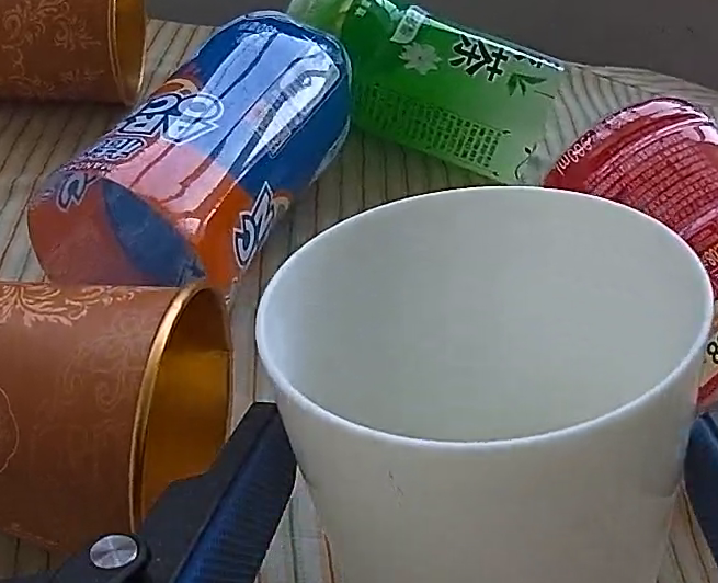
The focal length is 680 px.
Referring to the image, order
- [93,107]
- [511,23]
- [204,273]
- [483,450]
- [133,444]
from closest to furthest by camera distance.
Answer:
[483,450], [133,444], [204,273], [93,107], [511,23]

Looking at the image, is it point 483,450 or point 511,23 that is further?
point 511,23

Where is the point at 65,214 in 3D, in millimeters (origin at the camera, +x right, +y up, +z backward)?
(-78, 19, -164)

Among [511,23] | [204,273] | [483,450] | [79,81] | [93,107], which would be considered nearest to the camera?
[483,450]

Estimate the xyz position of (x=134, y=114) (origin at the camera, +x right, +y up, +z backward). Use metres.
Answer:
(-0.066, 0.049, -0.183)

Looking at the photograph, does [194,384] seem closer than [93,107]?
Yes

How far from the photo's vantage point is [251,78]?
0.656 ft

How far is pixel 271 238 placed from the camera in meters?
0.24

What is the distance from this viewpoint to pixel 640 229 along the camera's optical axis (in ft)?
0.37

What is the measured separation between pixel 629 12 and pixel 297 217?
37.1 centimetres

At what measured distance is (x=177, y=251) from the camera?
0.16 m

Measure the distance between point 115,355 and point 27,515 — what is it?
0.04 m

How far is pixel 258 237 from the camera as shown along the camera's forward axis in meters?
0.19

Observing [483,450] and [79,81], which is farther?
[79,81]

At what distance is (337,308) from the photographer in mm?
130

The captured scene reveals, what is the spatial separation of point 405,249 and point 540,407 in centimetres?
4.8

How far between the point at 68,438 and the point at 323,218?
15.7 cm

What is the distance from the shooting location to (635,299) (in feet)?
0.39

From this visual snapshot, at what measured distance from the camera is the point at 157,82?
29.5 centimetres

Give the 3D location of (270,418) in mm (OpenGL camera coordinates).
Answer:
(-15, -21, -111)

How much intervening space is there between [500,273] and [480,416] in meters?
0.04

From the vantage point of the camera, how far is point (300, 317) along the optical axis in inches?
4.74
